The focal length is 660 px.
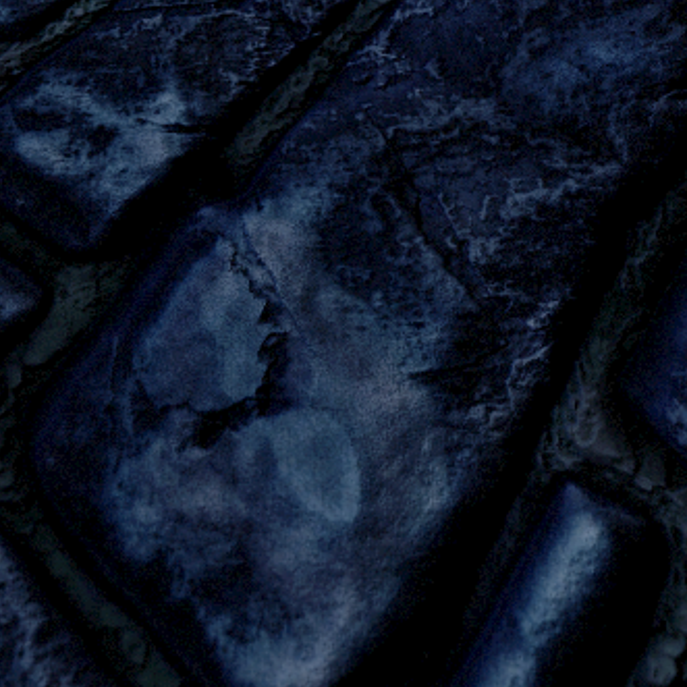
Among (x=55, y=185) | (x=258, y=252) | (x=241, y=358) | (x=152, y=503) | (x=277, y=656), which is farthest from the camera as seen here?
(x=55, y=185)

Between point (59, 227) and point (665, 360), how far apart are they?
876mm

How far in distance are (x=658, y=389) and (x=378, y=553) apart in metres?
0.42

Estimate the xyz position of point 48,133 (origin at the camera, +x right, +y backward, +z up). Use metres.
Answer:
(-0.46, -1.07, 0.33)

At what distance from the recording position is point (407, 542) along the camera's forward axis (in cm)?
80

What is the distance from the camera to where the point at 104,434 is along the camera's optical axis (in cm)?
88

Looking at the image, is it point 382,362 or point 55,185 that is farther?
point 55,185

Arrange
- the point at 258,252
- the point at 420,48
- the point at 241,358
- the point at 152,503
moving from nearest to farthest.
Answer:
the point at 152,503, the point at 241,358, the point at 258,252, the point at 420,48

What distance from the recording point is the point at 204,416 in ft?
2.88

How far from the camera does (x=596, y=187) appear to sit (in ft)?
3.20

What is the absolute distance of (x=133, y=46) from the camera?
3.74 ft

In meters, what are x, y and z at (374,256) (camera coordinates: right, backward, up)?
(0.05, -0.95, 0.13)

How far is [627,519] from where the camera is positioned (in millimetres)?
791

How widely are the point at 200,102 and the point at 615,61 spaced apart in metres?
0.68

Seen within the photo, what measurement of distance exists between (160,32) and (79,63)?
144 mm

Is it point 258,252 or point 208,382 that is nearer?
point 208,382

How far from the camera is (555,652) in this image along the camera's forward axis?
0.75 m

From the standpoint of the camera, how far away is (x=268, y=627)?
0.78m

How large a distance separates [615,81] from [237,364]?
739 millimetres

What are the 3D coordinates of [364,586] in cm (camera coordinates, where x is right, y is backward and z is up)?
(3, -79, -27)

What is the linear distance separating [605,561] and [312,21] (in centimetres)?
98

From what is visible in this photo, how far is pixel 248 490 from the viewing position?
838mm

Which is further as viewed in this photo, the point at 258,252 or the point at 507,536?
the point at 258,252
